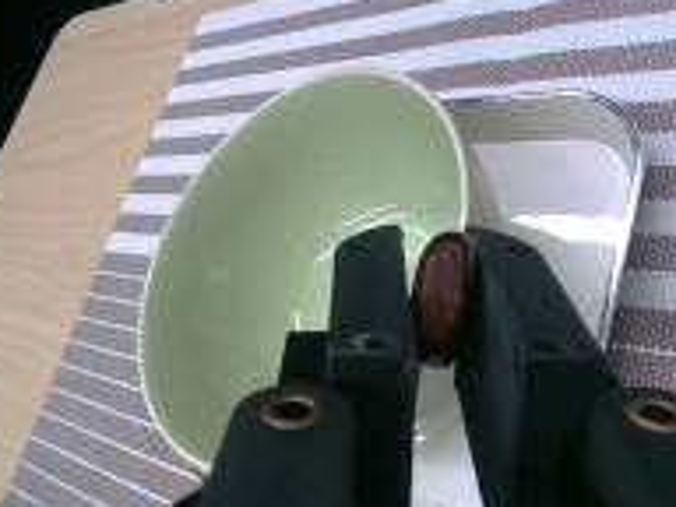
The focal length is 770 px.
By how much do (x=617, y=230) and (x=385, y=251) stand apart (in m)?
0.14

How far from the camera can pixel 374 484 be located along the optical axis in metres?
0.08

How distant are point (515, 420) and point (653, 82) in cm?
19.9

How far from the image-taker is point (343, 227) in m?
0.27

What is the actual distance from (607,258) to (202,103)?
0.26 m

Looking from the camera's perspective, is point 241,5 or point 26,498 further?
point 241,5

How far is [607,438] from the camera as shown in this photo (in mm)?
66

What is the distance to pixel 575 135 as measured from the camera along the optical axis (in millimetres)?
248

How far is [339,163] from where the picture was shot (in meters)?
0.26

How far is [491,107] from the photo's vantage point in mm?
262

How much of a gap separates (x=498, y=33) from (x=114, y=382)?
0.23 m

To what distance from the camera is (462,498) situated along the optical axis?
227 millimetres

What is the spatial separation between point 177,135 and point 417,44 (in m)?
0.16

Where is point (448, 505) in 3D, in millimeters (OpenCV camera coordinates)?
(33, 75, 228)

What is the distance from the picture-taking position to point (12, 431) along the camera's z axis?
411 mm

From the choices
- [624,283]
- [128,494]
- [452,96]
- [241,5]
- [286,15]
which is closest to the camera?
[624,283]

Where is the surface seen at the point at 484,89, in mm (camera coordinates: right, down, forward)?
(55, -62, 287)

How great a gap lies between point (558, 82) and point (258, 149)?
0.351 ft

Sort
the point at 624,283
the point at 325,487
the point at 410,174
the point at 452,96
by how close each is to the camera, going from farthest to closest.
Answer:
the point at 452,96 > the point at 410,174 > the point at 624,283 > the point at 325,487

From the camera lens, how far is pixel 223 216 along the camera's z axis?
0.26m

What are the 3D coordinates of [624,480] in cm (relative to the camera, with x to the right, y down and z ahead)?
(2.3, 1.8, 6.1)

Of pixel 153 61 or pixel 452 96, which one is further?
pixel 153 61

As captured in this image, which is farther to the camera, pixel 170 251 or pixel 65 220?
pixel 65 220
